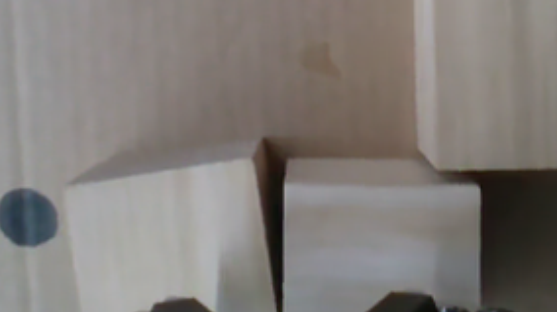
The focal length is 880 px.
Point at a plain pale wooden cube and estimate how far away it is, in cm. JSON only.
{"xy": [522, 32], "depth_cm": 26.9}
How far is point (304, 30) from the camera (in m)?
0.329
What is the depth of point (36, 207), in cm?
33.0
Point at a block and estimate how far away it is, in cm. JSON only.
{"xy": [383, 218], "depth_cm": 27.2}
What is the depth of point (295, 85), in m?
0.330
